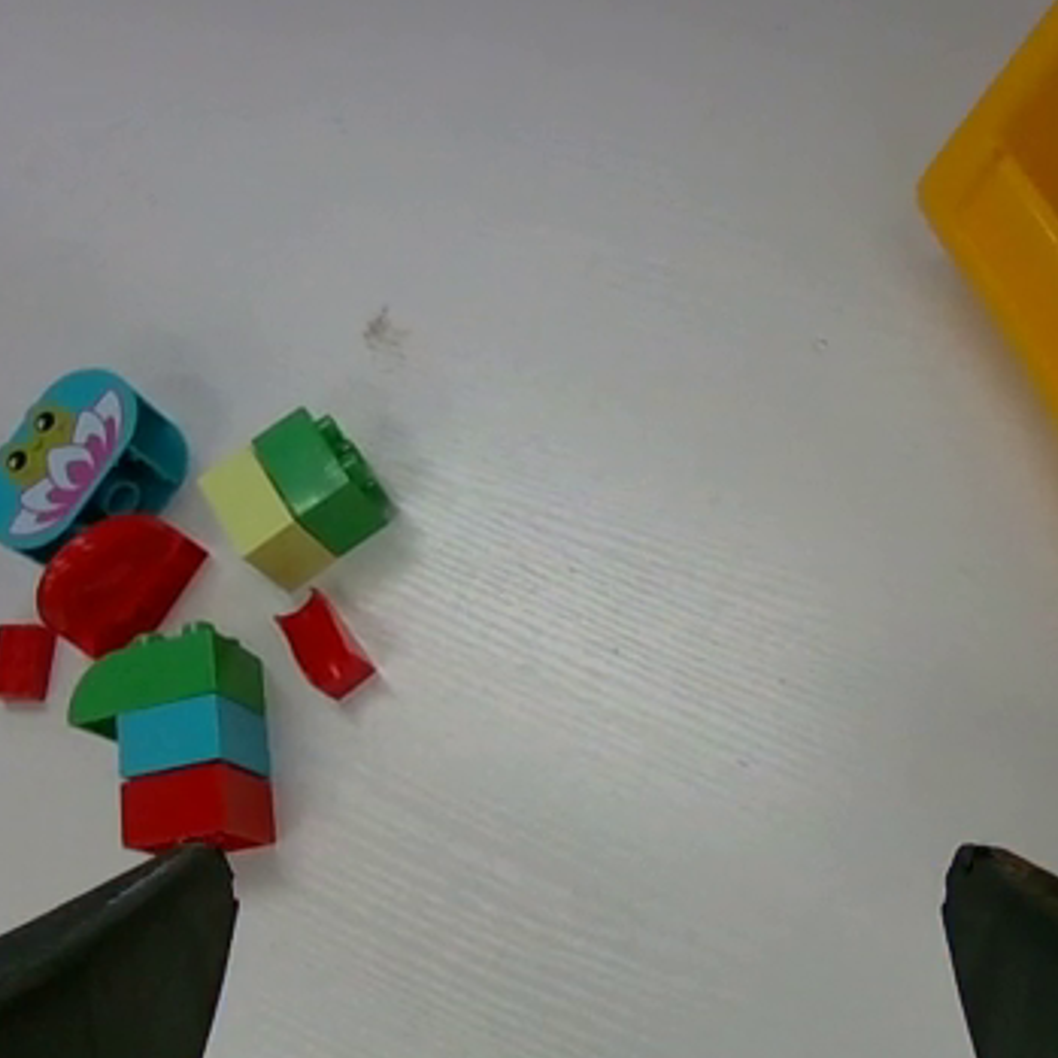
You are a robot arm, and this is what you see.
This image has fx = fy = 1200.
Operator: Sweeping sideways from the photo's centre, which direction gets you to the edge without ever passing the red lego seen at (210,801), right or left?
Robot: right
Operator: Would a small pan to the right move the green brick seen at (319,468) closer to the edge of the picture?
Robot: yes
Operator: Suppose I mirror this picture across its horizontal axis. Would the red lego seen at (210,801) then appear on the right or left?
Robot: left
